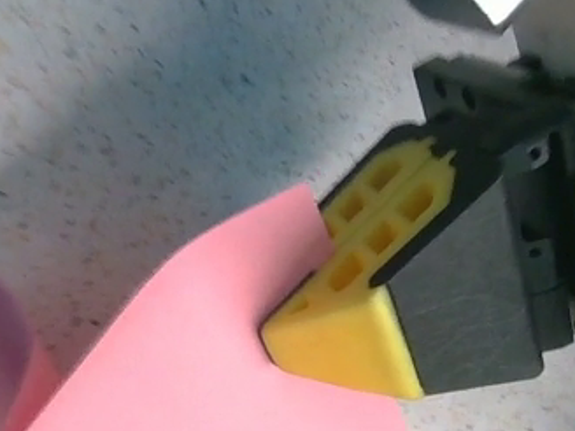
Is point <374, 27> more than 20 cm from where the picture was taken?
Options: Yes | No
Yes
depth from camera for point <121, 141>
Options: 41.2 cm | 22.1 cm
22.1 cm
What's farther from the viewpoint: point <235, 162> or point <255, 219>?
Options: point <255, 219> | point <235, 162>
point <235, 162>
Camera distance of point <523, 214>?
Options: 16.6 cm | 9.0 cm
16.6 cm
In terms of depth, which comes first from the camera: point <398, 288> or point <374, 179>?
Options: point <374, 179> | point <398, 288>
point <398, 288>
